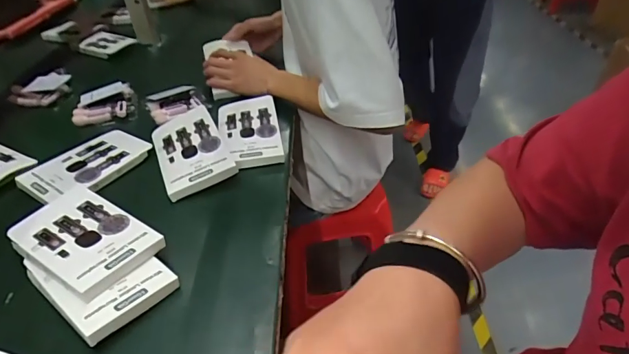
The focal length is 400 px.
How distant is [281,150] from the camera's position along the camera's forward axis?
25.46 inches

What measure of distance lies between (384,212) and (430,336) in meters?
0.807

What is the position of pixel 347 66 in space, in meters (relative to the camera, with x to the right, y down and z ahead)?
(0.045, -0.153, 0.559)

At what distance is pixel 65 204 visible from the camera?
0.525m

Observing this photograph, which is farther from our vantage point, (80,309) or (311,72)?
(311,72)

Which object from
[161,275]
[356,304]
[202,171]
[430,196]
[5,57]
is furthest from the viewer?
[430,196]

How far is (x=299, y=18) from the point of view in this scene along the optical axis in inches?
23.52

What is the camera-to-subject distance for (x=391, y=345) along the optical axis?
18.2 centimetres

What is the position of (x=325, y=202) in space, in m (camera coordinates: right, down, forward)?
(0.025, 0.055, 0.875)

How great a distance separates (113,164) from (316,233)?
1.572ft

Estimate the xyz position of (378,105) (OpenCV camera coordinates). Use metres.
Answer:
(0.093, -0.105, 0.590)

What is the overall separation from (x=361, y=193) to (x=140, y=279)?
521mm

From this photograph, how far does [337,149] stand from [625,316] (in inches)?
23.07

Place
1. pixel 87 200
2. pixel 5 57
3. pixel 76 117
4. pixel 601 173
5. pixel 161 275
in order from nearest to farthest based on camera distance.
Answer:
pixel 601 173, pixel 161 275, pixel 87 200, pixel 76 117, pixel 5 57

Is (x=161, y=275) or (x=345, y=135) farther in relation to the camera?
(x=345, y=135)

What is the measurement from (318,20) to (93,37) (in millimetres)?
733

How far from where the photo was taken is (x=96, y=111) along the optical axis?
2.404 feet

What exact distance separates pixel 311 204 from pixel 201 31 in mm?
722

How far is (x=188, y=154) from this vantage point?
612 mm

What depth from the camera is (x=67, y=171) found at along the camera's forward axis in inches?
23.36

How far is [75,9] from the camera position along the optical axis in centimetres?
121.5

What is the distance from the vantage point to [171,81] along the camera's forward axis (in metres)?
0.940
